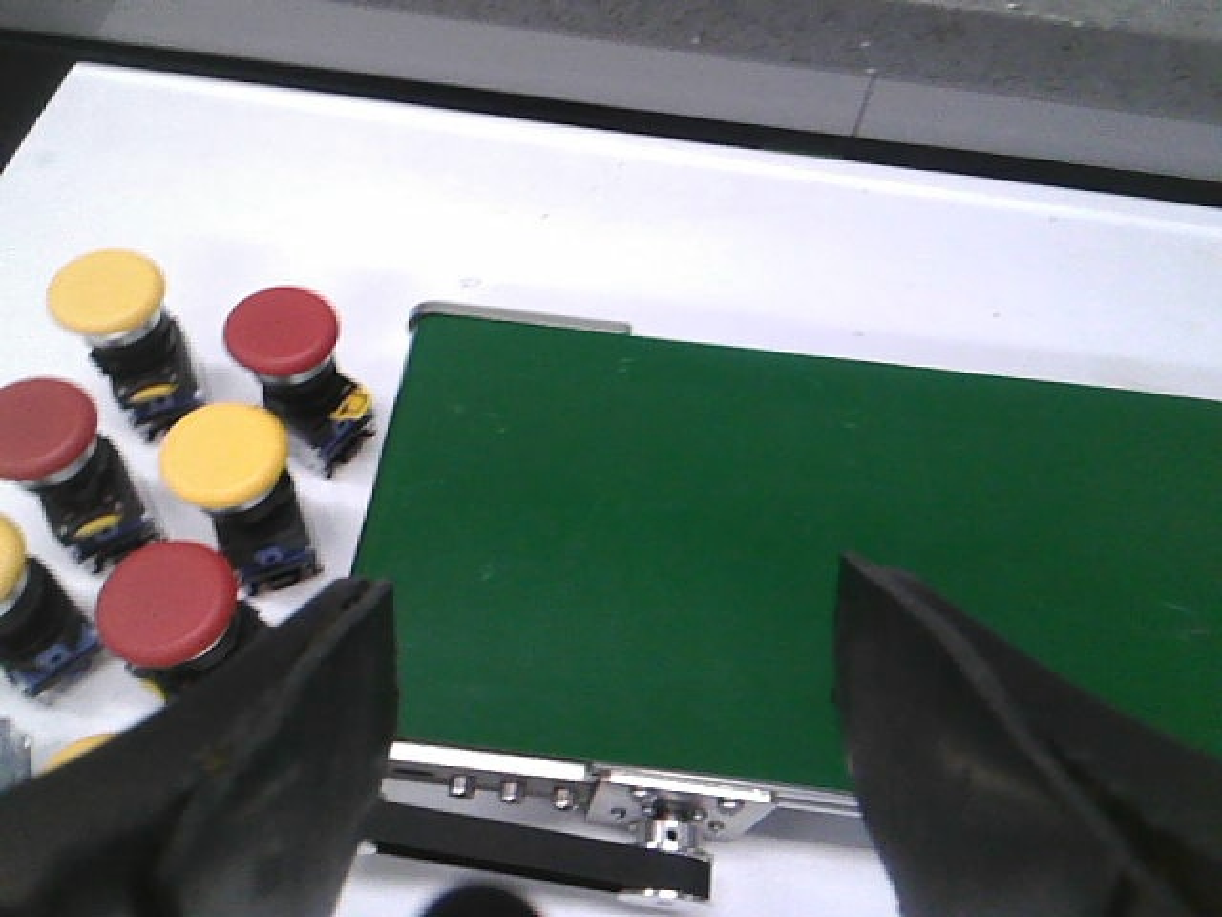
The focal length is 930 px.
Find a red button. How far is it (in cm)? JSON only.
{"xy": [48, 415], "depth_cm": 29.8}
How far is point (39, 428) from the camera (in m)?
0.29
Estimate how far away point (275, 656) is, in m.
0.09
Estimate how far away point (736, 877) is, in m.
0.31
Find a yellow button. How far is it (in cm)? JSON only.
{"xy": [226, 449], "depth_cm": 29.6}
